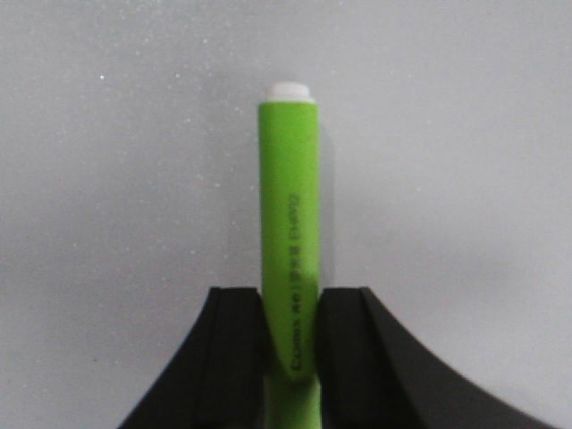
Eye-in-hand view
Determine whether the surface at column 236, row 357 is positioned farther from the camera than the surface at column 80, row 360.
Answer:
No
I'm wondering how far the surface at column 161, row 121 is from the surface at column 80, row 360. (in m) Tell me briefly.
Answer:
They're about 0.071m apart.
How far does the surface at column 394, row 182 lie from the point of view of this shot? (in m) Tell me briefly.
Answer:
Its depth is about 0.122m.
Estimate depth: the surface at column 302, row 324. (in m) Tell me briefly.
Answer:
It's roughly 0.104m from the lens.
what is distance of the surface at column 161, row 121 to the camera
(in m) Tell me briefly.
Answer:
That's 0.122m.
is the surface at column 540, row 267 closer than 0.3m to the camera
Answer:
Yes
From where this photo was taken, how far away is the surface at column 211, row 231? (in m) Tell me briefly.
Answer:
Looks like 0.123m.
